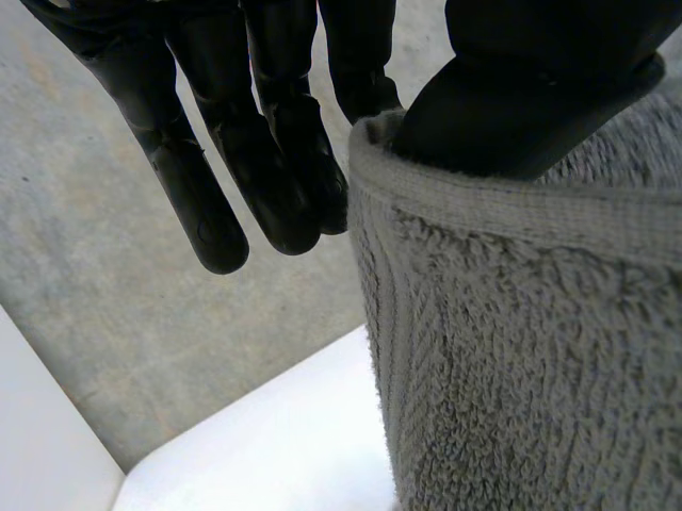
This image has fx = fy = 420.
* **the spot at pixel 44,114 behind the spot at pixel 271,494 (depth) (millimetres):** 169
* **camera depth of the spot at pixel 346,431 (millimetres):** 482
* **camera-to-spot at pixel 222,447 distance (millimetres):** 592
* **the spot at pixel 337,426 camera range (millimetres):** 501
* **depth to the spot at pixel 344,292 (millimetres):** 757
* **measured distance the spot at pixel 344,292 to the spot at pixel 55,92 (millimetres):** 546
* **distance between the spot at pixel 337,426 and the spot at pixel 346,431 (millimetres):** 21
* **the spot at pixel 55,92 distance to camera (millimetres):** 613
